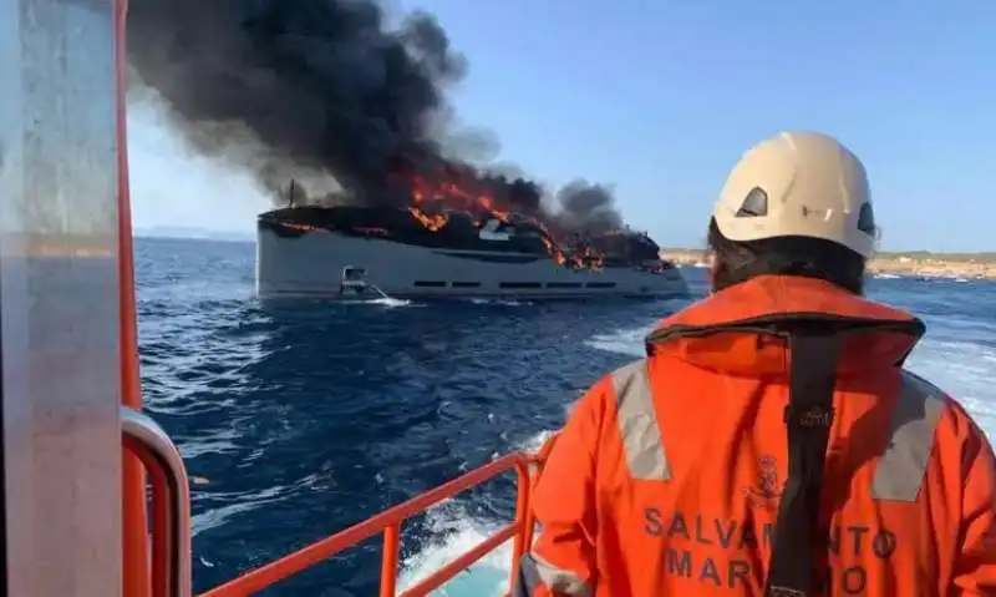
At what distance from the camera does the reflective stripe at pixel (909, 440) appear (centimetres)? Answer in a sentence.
In this image, the depth of the reflective stripe at pixel (909, 440) is roughly 143.5 cm.
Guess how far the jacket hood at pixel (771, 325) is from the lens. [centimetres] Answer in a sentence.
The jacket hood at pixel (771, 325) is at a depth of 139.1 cm.
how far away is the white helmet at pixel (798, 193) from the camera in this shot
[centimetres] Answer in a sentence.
The distance from the camera to the white helmet at pixel (798, 193) is 152.4 cm.
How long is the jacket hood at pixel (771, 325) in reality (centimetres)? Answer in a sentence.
Physically, the jacket hood at pixel (771, 325) is about 38.1 cm in length.
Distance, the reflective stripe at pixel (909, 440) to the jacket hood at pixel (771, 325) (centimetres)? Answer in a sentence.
The distance of the reflective stripe at pixel (909, 440) from the jacket hood at pixel (771, 325) is about 26.4 cm.
